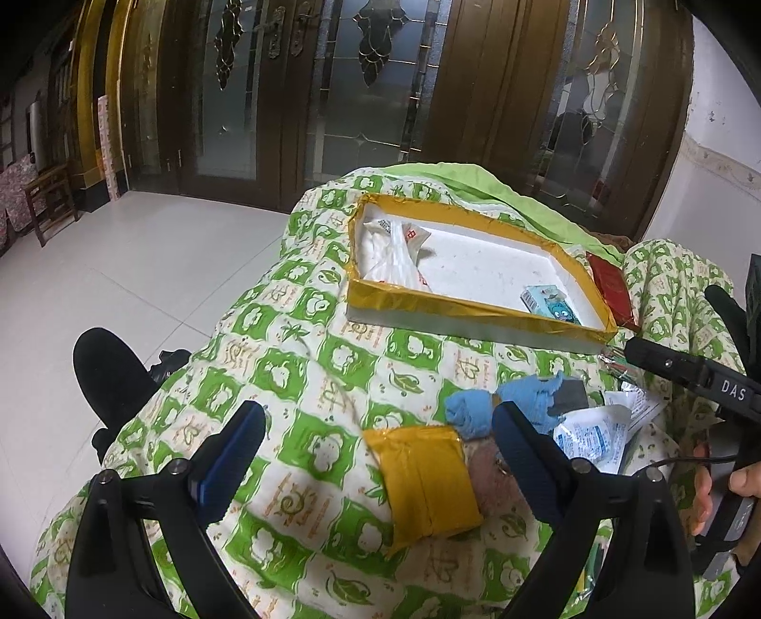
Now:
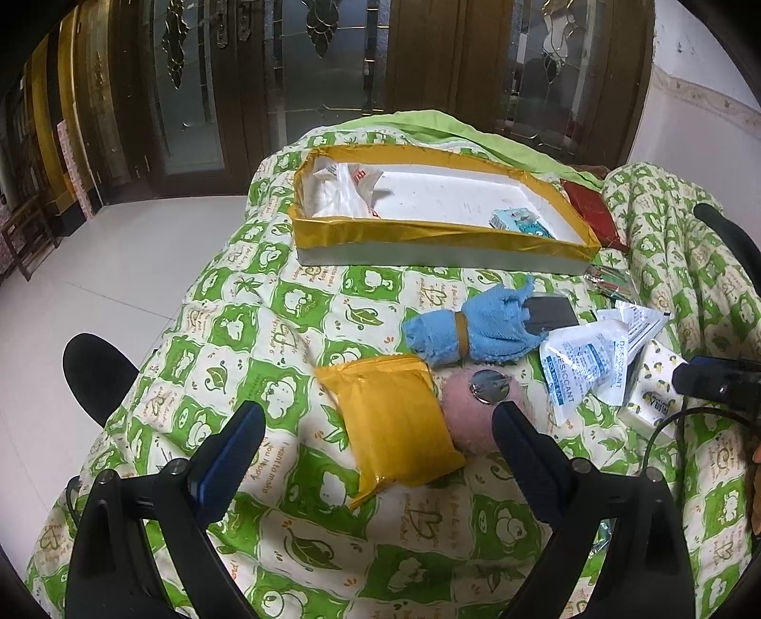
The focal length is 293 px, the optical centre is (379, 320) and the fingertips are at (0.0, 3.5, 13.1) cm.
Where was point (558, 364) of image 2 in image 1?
[567, 442]
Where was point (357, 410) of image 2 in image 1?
[401, 474]
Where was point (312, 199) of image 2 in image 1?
[360, 249]
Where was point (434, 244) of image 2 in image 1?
[474, 320]
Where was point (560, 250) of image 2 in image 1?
[582, 334]
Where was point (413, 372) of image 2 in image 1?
[447, 442]
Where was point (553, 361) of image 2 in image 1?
[564, 439]
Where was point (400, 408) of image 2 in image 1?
[437, 474]
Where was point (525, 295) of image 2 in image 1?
[554, 388]
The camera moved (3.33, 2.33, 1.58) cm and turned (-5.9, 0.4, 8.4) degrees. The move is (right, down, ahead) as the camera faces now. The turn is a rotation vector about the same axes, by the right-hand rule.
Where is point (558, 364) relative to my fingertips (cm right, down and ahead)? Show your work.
Same point in image 1: (567, 442)
Lens distortion: too large to triangulate
Depth by eye: about 16.9 cm
Right of the camera: about 12.1 cm
Down from the camera: about 3.0 cm
From the fingertips = (right, down, depth) - fingertips = (12.1, 3.0, 16.9) - (0.0, 3.5, 13.1) = (12.1, -0.5, 3.8) cm
Between the fingers? no
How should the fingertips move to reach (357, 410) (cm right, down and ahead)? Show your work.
Same point in image 1: (401, 474)
Lens distortion: too large to triangulate
Depth by eye: about 13.7 cm
Right of the camera: about -1.0 cm
Down from the camera: about 4.4 cm
From the fingertips = (right, down, depth) - fingertips = (-1.0, 4.4, 13.7) - (0.0, 3.5, 13.1) = (-1.0, 0.9, 0.6) cm
Between the fingers? maybe
